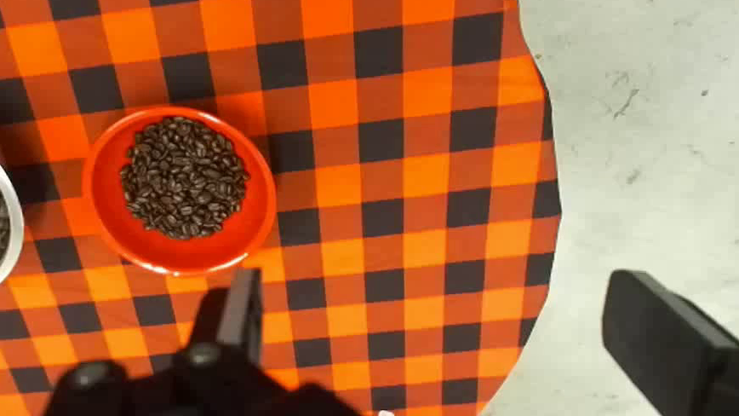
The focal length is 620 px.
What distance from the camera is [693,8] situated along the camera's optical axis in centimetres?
132.6

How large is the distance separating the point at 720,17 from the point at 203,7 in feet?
3.977

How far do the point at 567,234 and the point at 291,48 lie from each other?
1243 millimetres

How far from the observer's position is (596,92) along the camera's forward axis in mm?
1413

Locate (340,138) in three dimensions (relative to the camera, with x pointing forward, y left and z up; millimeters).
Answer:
(559, 26, 62)

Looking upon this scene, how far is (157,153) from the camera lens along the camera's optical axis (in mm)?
531

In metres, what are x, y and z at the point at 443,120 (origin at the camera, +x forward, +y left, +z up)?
(0.559, -0.064, 0.077)

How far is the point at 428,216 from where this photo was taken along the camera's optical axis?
1.992 ft

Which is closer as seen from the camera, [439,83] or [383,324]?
[439,83]

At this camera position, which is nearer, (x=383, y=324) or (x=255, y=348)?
(x=255, y=348)

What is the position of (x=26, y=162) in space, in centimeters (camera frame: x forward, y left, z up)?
(54.4, 31.2, 4.2)

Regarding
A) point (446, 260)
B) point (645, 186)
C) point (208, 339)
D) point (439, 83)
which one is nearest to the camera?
point (208, 339)

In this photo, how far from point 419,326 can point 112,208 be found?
33.7 centimetres

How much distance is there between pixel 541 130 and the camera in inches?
22.55

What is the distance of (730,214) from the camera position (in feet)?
5.241

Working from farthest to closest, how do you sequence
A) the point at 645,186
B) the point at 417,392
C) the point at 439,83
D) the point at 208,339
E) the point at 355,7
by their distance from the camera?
the point at 645,186 > the point at 417,392 > the point at 439,83 > the point at 355,7 > the point at 208,339

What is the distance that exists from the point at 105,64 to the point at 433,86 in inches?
10.91

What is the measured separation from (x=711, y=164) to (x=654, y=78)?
11.05 inches

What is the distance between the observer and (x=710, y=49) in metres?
1.375

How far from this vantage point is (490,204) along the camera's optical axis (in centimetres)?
60.6

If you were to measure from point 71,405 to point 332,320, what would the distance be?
0.574 meters

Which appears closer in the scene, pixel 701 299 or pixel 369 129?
pixel 369 129

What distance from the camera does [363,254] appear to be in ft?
2.046
